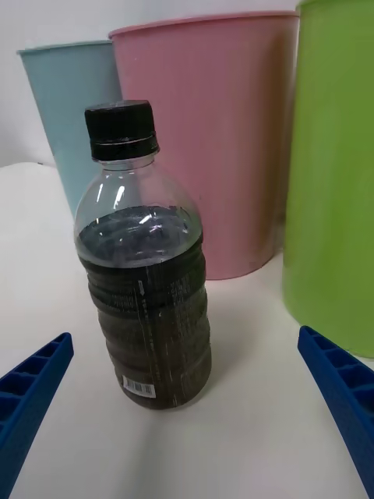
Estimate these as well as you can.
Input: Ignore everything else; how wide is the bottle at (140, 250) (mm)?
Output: 60
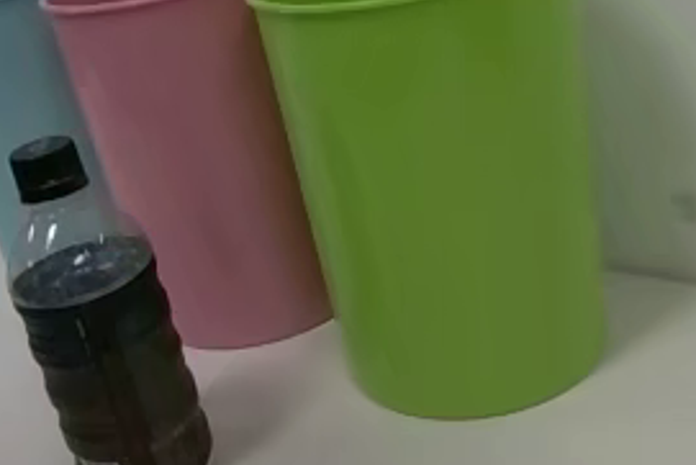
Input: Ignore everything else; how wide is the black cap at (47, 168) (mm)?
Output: 28
